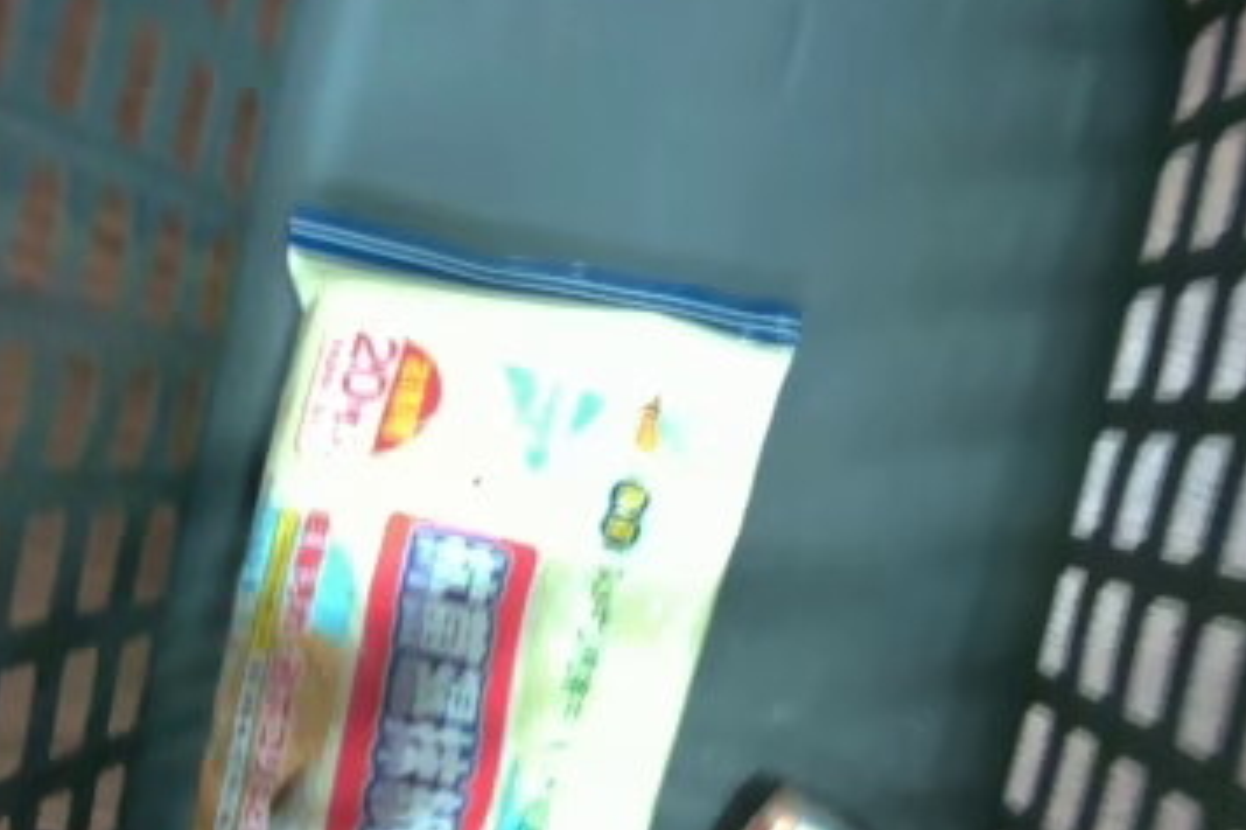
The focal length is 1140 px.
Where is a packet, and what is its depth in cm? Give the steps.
Location: (526, 404)
Edges: (227, 649), (670, 739)
Apparent size = sqrt((670 - 227)^2 + (739 - 649)^2) = 452 px
True size ≈ 11.8 cm
Depth = focal length * true size / apparent size = 1140 * 11.8 / 452 = 29.8 cm
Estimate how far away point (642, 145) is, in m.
0.314
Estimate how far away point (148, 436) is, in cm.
28.3
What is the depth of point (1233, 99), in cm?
26.4
